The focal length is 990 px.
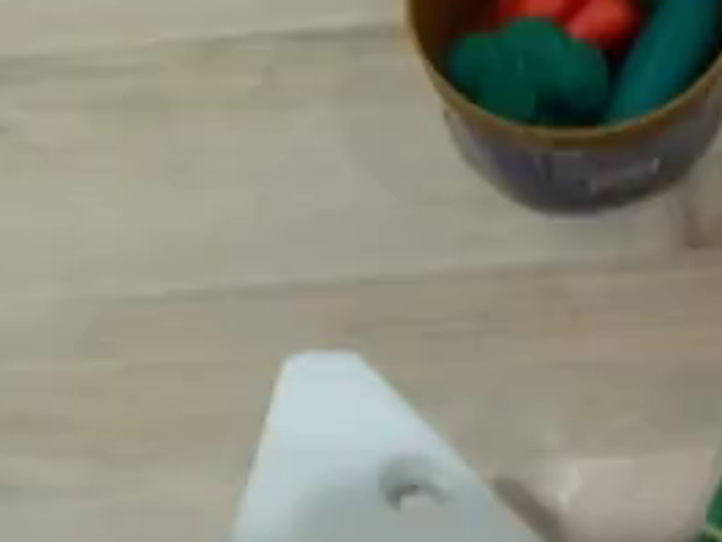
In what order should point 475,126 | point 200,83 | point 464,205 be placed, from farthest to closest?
point 200,83, point 464,205, point 475,126

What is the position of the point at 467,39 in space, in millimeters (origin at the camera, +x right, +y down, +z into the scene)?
(44, -97, 411)

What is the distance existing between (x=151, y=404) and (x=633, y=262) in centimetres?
22.8

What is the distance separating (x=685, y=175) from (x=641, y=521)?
16.0 centimetres

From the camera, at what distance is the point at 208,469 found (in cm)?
46.0

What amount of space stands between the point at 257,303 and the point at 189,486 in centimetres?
8.6

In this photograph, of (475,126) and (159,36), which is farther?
(159,36)

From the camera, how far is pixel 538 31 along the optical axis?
401mm

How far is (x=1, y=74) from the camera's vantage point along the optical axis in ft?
1.821

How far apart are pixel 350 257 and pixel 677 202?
15.5 centimetres

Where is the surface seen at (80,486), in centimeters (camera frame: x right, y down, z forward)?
(-12.1, 9.5, 47.2)

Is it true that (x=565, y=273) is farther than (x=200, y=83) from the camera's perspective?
No

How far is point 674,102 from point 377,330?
176mm

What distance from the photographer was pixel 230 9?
536 mm

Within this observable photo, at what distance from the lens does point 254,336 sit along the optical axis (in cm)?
47.4

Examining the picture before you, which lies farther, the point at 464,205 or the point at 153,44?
the point at 153,44

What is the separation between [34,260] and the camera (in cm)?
51.4

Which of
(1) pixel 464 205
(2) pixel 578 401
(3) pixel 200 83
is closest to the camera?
(2) pixel 578 401

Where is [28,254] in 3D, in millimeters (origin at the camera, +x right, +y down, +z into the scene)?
(-156, -8, 516)

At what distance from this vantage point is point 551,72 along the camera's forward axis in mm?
392

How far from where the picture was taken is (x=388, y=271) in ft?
1.536

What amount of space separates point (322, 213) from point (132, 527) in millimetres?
162

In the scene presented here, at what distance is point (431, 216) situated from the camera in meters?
0.471
